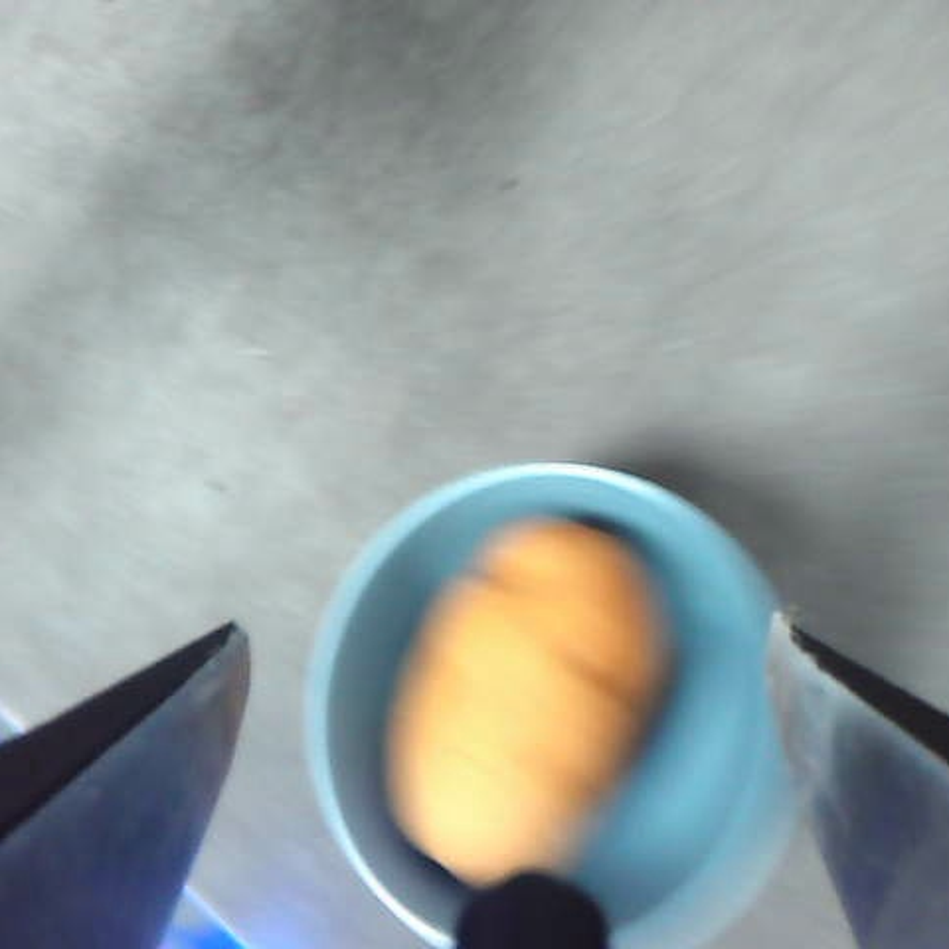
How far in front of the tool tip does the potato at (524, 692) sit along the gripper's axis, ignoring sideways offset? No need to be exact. 7 centimetres
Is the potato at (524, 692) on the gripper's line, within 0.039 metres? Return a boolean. false
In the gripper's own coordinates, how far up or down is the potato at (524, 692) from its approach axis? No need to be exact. down by 6 centimetres
